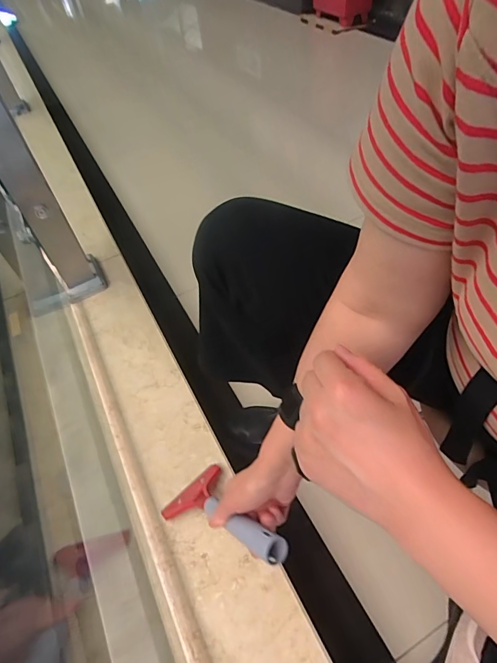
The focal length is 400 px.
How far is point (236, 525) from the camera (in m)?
0.477
